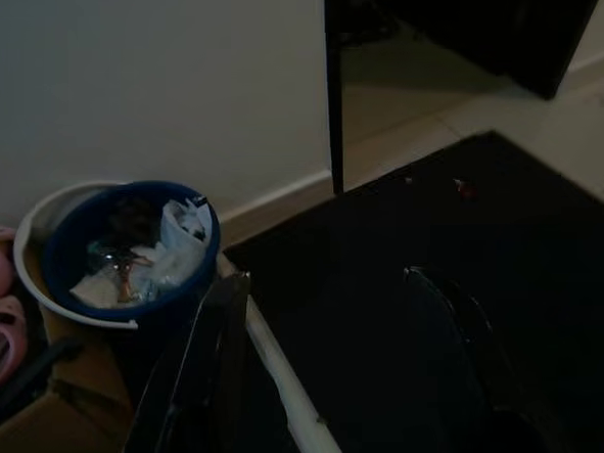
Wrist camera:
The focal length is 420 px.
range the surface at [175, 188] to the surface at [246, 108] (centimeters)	22
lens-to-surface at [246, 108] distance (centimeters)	86
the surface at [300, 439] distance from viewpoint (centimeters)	78
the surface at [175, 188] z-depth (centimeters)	81
